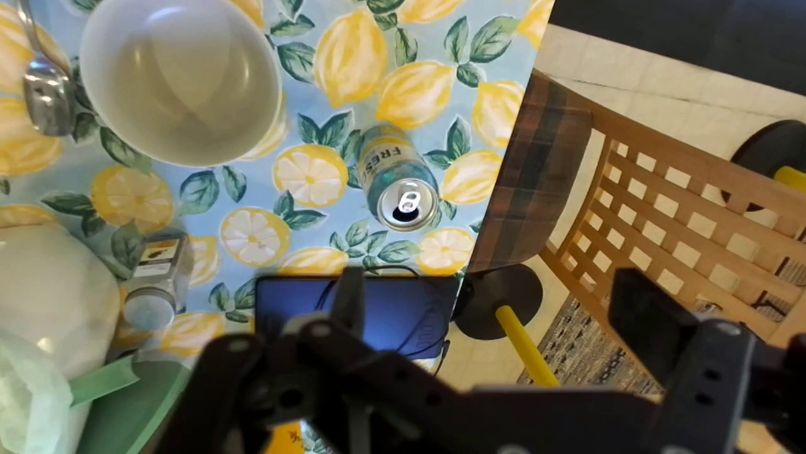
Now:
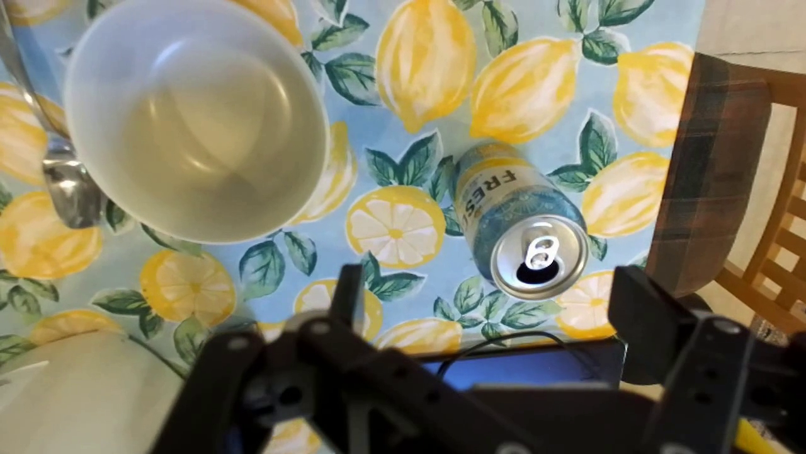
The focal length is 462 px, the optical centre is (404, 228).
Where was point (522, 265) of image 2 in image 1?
[397, 208]
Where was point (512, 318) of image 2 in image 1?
[385, 254]
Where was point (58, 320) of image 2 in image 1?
[5, 211]
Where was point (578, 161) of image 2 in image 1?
[444, 148]
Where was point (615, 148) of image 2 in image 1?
[469, 143]
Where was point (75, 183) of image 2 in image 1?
[52, 98]
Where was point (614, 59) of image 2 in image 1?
[476, 84]
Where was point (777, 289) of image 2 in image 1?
[575, 263]
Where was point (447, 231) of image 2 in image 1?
[348, 183]
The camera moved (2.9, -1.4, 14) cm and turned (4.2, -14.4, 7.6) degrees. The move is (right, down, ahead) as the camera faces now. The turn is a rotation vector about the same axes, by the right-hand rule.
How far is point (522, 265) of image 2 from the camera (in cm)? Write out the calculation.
In image 1: (397, 208)
Lens distortion: small
With the camera's turn undone = (397, 208) rotated by (-4.2, 14.4, -7.6) degrees = (514, 235)
Shift in y = 235 - 265 = -30 px
Pixels from centre = 235 - 228 = 7 px
Depth = (focal length · move down - pixels from centre · move ahead) / shift = (462 · (-1.4) - 7 · 14) / (-30) = (-646.8 - 98) / (-30) = -744.8 / (-30) = 24.8 cm
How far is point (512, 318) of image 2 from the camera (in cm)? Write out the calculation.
In image 1: (385, 254)
Lens distortion: small
With the camera's turn undone = (385, 254) rotated by (-4.2, 14.4, -7.6) degrees = (509, 284)
Shift in y = 284 - 318 = -34 px
Pixels from centre = 284 - 228 = 56 px
Depth = (focal length · move down - pixels from centre · move ahead) / shift = (462 · (-1.4) - 56 · 14) / (-34) = (-646.8 - 784) / (-34) = -1430.8 / (-34) = 42.1 cm
